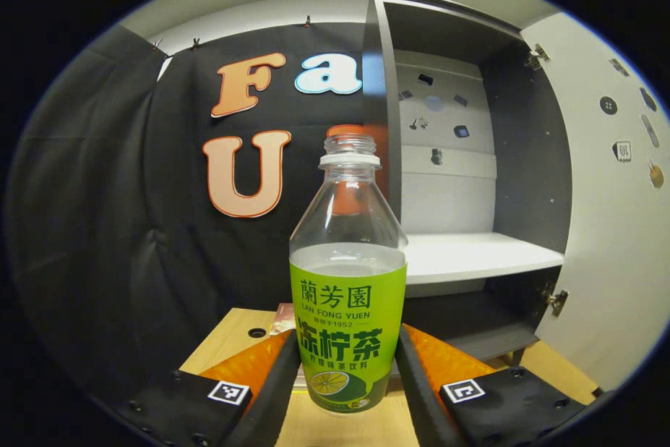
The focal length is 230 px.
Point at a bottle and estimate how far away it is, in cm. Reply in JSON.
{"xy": [349, 239], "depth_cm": 10.1}
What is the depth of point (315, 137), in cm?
69.8
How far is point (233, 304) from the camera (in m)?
0.81
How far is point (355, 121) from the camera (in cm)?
68.6
